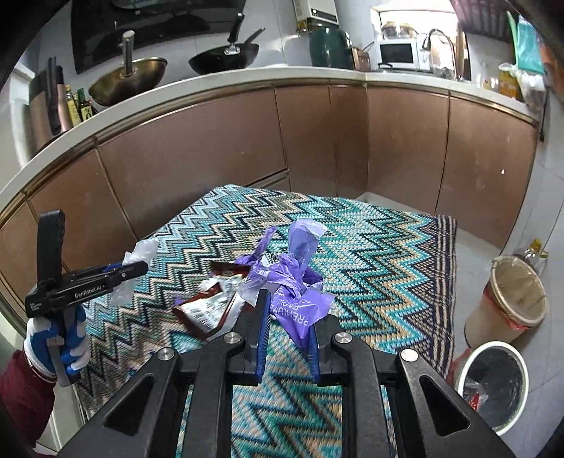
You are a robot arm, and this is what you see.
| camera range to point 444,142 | 73.1 cm. |
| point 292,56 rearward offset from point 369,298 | 83.8 cm. |
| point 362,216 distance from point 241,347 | 36.1 cm. |
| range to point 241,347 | 7.3 cm. |
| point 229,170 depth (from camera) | 63.2 cm. |
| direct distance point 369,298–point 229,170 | 55.3 cm. |
